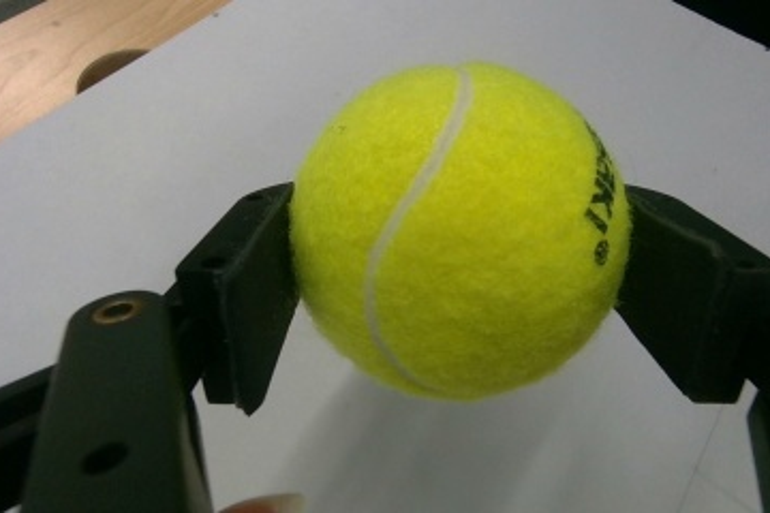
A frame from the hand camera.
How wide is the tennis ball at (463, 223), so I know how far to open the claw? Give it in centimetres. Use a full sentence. The width across the tennis ball at (463, 223) works out to 6.5 cm.
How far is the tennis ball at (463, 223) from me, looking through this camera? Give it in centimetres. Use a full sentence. The tennis ball at (463, 223) sits 7.7 cm from the camera.
